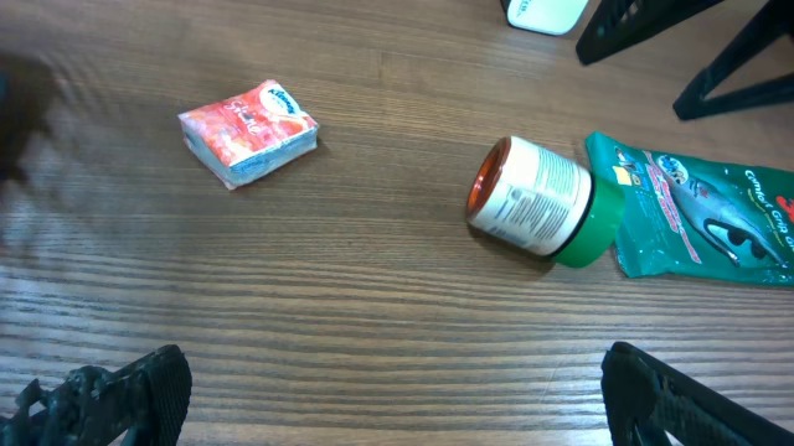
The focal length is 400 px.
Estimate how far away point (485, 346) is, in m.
0.250
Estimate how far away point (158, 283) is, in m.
0.220
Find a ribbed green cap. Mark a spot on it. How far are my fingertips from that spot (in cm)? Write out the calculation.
Where the fingertips would meet: at (394, 366), depth ≈ 9.5 cm
Ribbed green cap: at (593, 237), depth ≈ 25.6 cm
Forward = object depth - fingertip depth = 25.6 - 9.5 = 16.1 cm
Right of the fingertips ≈ 12.5 cm
Down from the fingertips ≈ -2.5 cm
Total distance = √(forward² + right² + down²) = √(16.1² + 12.5² + (-2.5)²) = 20.5 cm
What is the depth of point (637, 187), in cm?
34.1
